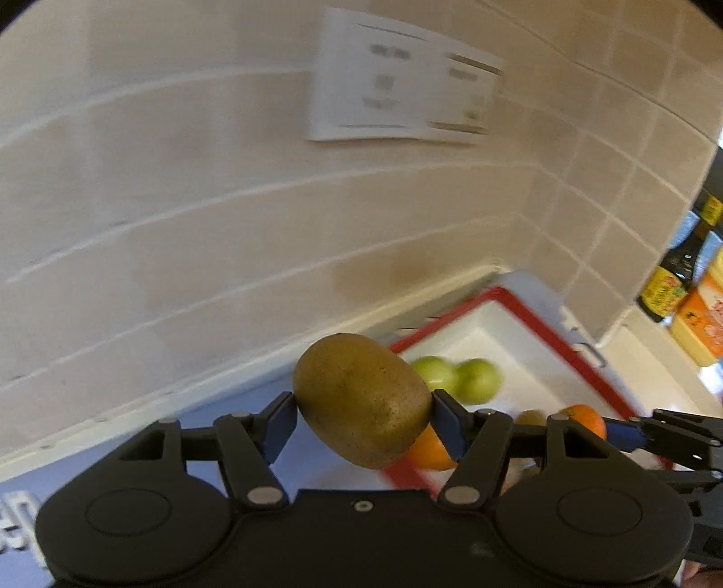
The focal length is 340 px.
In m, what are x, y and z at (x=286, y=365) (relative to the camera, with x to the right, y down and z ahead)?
(-0.068, 0.046, 0.302)

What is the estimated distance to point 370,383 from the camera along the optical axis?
0.401 ft

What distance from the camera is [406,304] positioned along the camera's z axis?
1.241ft

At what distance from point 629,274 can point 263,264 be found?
0.392m

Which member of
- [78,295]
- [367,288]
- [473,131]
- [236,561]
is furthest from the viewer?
[367,288]

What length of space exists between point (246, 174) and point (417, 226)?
177 millimetres

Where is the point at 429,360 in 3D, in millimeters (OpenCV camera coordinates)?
(61, 40, 294)

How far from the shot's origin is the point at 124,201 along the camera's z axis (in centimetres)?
13.8

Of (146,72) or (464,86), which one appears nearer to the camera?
(146,72)

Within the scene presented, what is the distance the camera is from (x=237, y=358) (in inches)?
11.01

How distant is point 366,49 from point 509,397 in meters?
0.341

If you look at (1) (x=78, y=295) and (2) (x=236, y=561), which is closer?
(2) (x=236, y=561)

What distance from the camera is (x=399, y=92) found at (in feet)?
0.602

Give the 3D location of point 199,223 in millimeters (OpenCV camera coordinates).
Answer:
(-95, -54, 178)

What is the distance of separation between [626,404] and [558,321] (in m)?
0.144

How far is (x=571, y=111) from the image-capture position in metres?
0.281

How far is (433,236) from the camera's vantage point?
0.334 metres

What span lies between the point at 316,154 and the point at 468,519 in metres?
0.204

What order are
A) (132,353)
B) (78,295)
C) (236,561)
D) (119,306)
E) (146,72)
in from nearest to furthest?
(236,561)
(146,72)
(78,295)
(119,306)
(132,353)

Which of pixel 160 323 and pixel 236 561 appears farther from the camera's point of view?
pixel 160 323

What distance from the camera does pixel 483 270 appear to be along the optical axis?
45.0 centimetres

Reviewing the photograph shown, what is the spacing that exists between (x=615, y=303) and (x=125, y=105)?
485 millimetres

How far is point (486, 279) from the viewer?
0.451m
